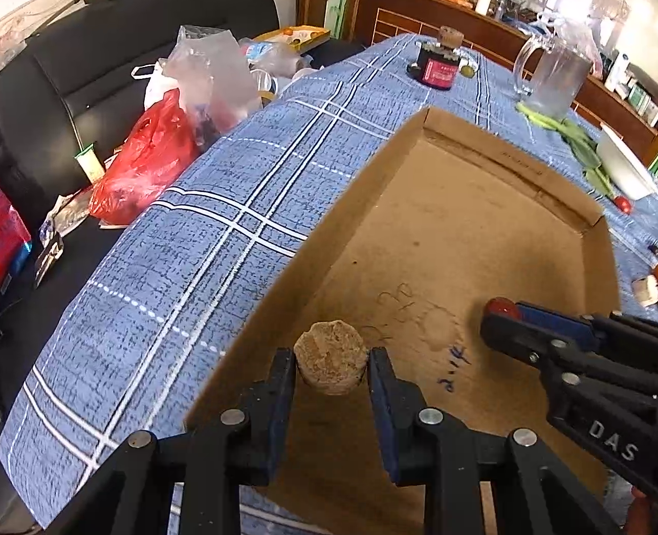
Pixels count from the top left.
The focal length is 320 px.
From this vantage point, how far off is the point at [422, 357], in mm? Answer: 158 millimetres
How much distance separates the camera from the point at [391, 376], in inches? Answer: 3.8 inches
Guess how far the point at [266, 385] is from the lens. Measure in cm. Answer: 9.4 centimetres
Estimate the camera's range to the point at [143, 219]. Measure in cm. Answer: 18.2 centimetres
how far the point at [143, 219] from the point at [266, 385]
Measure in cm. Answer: 15.3 centimetres
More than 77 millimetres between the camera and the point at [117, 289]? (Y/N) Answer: Y
